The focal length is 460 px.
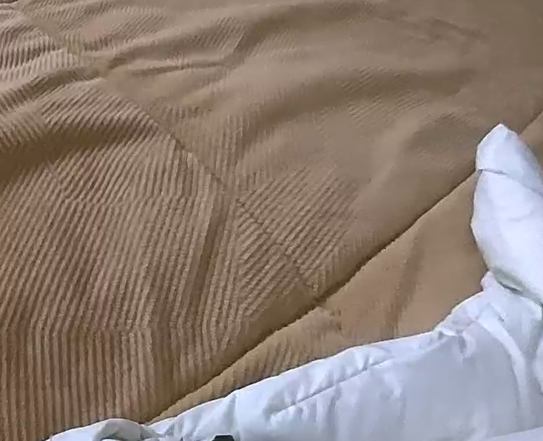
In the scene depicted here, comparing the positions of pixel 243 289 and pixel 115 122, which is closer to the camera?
pixel 243 289

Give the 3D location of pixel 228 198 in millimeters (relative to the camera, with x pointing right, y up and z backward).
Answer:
(-15, 8, -162)

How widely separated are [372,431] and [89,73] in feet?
0.619

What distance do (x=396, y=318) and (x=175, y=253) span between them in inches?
3.18

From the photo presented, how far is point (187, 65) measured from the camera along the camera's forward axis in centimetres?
21.6

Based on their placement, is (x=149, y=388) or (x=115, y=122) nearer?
(x=149, y=388)

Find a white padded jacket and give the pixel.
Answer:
(492, 426)

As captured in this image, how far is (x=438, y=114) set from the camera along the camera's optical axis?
0.817 feet

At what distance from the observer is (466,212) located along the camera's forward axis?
0.680 ft

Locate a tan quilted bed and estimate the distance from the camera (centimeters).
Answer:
(48, 167), 15.1 centimeters

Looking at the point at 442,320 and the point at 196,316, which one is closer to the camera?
the point at 196,316

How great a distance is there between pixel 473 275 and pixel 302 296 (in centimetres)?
8.8

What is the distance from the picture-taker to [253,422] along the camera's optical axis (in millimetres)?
113

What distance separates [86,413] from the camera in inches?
4.03

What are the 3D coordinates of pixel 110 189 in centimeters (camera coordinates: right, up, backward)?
(-5.5, 1.2, -15.2)

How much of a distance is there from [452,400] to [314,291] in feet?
0.198

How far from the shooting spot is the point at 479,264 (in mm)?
192

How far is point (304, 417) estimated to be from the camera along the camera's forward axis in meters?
0.117

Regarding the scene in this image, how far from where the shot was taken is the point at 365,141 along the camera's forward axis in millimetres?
208
